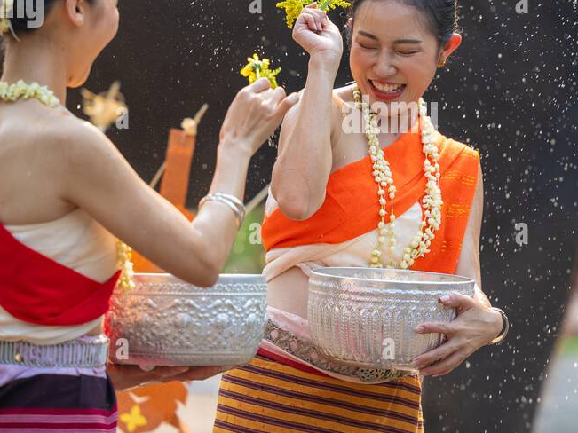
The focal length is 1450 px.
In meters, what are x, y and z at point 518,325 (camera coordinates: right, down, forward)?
(0.59, 0.28, 3.70)

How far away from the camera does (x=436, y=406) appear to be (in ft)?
12.2

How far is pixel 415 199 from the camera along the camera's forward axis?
2390 millimetres

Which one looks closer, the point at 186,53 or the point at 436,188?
the point at 436,188

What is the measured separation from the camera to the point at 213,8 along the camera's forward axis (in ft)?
11.9

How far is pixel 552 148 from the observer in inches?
145

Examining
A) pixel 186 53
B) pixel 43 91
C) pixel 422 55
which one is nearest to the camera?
pixel 43 91

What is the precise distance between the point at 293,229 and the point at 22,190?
1.89 ft

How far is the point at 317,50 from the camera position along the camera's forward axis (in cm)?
224

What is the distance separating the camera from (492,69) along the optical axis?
3649 mm

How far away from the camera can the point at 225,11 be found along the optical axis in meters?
3.63

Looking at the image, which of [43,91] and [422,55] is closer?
[43,91]

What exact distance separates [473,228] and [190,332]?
24.0 inches

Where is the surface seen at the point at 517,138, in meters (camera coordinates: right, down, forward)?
(0.58, -0.20, 3.66)

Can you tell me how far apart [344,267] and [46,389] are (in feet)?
1.81

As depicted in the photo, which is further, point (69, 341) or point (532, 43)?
point (532, 43)

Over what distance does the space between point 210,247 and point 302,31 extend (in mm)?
447

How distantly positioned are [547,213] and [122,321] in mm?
1836

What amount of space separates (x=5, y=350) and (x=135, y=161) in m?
1.79

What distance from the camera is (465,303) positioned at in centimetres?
219

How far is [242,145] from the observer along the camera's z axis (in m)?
2.08

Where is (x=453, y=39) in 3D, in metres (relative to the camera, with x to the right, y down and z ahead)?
(0.27, -0.30, 2.40)

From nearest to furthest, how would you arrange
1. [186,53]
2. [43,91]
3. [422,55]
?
[43,91]
[422,55]
[186,53]
